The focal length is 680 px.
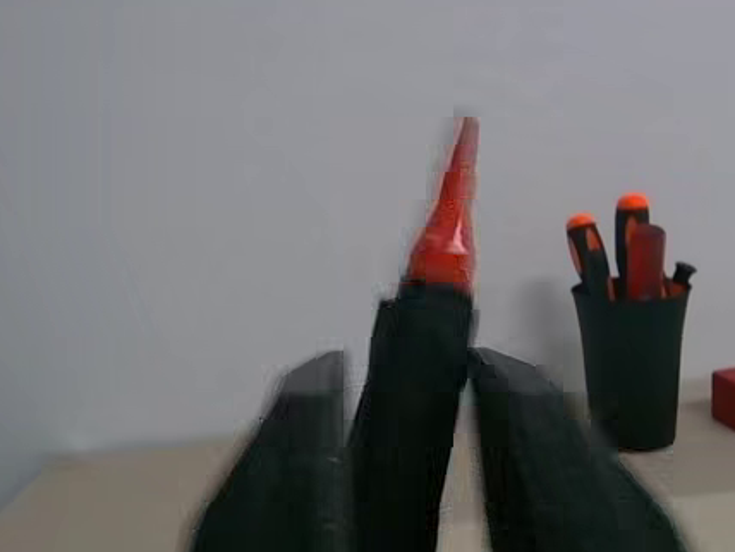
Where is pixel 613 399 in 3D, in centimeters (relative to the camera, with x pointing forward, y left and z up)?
(51.3, -18.7, -9.4)

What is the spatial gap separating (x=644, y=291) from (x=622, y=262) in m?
0.03

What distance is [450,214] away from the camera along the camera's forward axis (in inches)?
4.51

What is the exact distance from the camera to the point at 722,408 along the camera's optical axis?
0.54 m

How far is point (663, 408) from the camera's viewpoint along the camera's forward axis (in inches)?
20.04

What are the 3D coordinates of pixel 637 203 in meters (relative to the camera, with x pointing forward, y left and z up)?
(0.504, -0.198, 0.053)

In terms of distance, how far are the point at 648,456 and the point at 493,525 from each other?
0.48 metres

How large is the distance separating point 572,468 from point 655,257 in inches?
17.94

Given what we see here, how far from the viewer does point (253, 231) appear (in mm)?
596

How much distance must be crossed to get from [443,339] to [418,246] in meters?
0.02

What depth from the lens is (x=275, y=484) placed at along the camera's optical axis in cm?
7.0

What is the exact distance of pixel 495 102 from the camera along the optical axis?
0.59 m

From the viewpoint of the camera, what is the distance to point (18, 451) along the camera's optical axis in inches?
23.76

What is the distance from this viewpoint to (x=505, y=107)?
1.945ft

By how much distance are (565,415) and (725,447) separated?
50.0 centimetres

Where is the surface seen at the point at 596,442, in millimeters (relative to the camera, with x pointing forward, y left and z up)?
(76, -26, -19)

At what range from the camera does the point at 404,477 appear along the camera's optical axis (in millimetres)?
93
